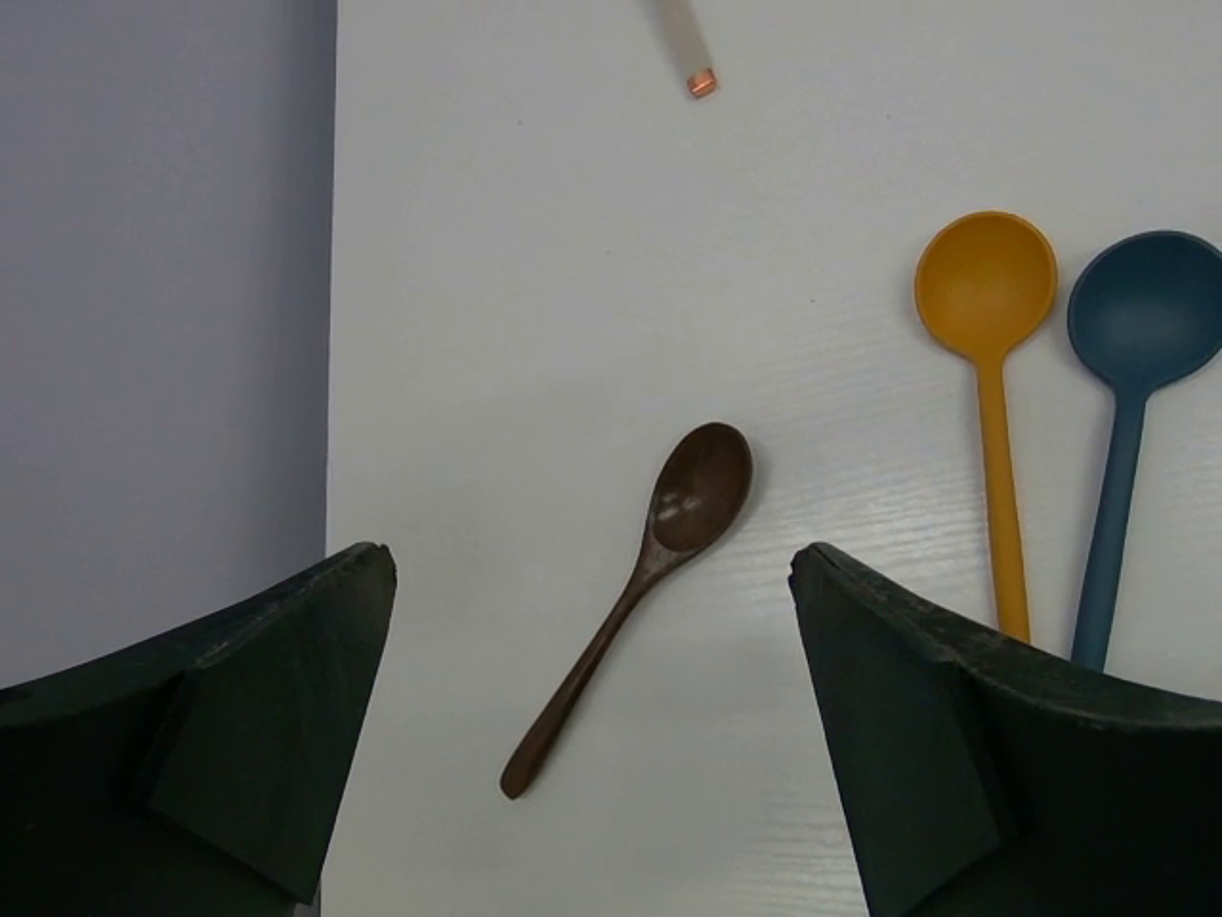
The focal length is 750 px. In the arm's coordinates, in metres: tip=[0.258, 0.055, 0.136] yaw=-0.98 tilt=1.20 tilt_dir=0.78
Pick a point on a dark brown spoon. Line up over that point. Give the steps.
Dark brown spoon: pixel (701, 486)
Going straight down, the gripper lands at: (760, 600)
Offset right in the image ≈ -0.014 m
Offset up in the image ≈ 0.038 m
Image right, in the arm's axes = (cos(yaw), sin(yaw)) = (cos(-0.98), sin(-0.98)) = (0.557, -0.830)
Image up, in the arm's axes = (-sin(yaw), cos(yaw)) = (0.830, 0.557)
Move = offset right × image right + offset up × image up = -0.014 × (0.557, -0.830) + 0.038 × (0.830, 0.557) = (0.024, 0.033) m
Target = tip + move = (0.258, 0.055) + (0.024, 0.033) = (0.282, 0.088) m
Length of the move = √(0.024² + 0.033²) = 0.041 m
Lined up before moving (within 0.02 m)? 0.041 ≥ 0.02, so no
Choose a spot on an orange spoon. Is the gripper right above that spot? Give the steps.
Orange spoon: pixel (986, 272)
Going straight down, the gripper lands at: (760, 600)
Offset right in the image ≈ 0.083 m
Offset up in the image ≈ 0.099 m
Image right, in the arm's axes = (cos(yaw), sin(yaw)) = (cos(-0.98), sin(-0.98)) = (0.557, -0.830)
Image up, in the arm's axes = (-sin(yaw), cos(yaw)) = (0.830, 0.557)
Move = offset right × image right + offset up × image up = 0.083 × (0.557, -0.830) + 0.099 × (0.830, 0.557) = (0.128, -0.014) m
Target = tip + move = (0.258, 0.055) + (0.128, -0.014) = (0.386, 0.041) m
Length of the move = √(0.128² + (-0.014)²) = 0.129 m
Lined up (within 0.02 m)? 0.129 ≥ 0.02, so no
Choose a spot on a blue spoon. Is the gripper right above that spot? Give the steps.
Blue spoon: pixel (1148, 297)
Going straight down, the gripper lands at: (760, 600)
Offset right in the image ≈ 0.125 m
Offset up in the image ≈ 0.081 m
Image right, in the arm's axes = (cos(yaw), sin(yaw)) = (cos(-0.98), sin(-0.98)) = (0.557, -0.830)
Image up, in the arm's axes = (-sin(yaw), cos(yaw)) = (0.830, 0.557)
Move = offset right × image right + offset up × image up = 0.125 × (0.557, -0.830) + 0.081 × (0.830, 0.557) = (0.137, -0.059) m
Target = tip + move = (0.258, 0.055) + (0.137, -0.059) = (0.395, -0.004) m
Length of the move = √(0.137² + (-0.059)²) = 0.149 m
Lined up (within 0.02 m)? 0.149 ≥ 0.02, so no
